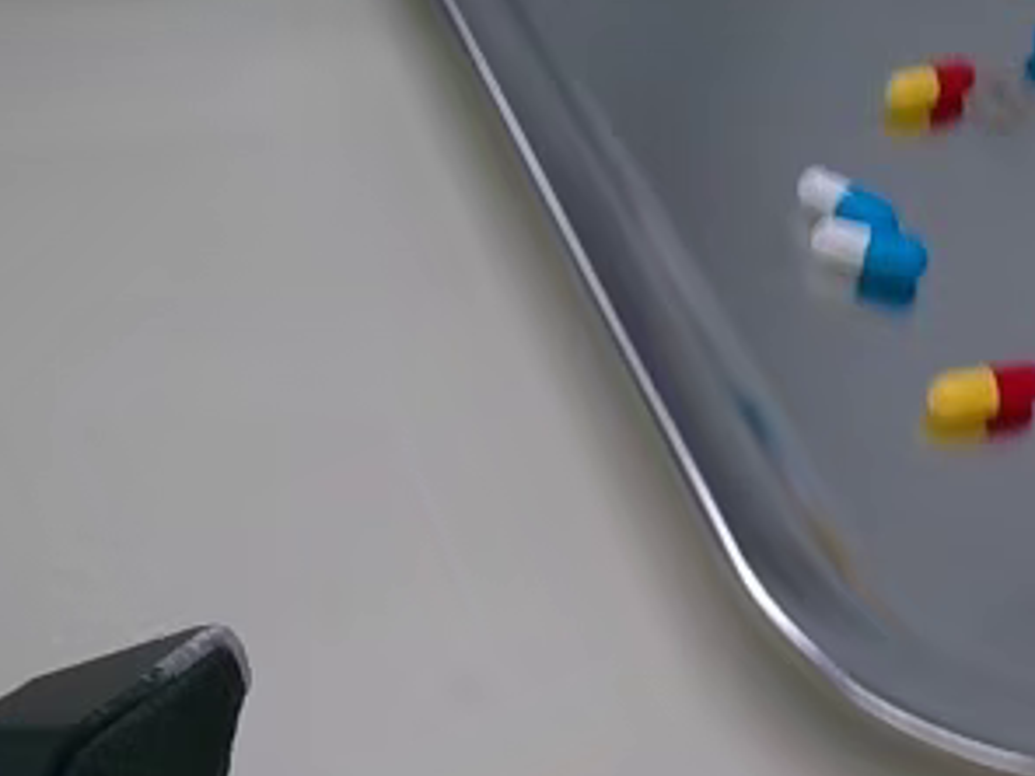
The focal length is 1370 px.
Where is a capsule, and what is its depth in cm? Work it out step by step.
Pixel: (886, 260)
Opposite edges: (813, 246), (922, 272)
Size in pixels = sqrt((922 - 813)^2 + (272 - 246)^2) = 112 px
Physical size: about 2.0 cm
Depth = focal length * physical size / size in pixels = 1370 * 2.0 / 112 = 24.5 cm
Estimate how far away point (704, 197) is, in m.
0.26
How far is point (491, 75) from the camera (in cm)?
23.4
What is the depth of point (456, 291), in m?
0.24
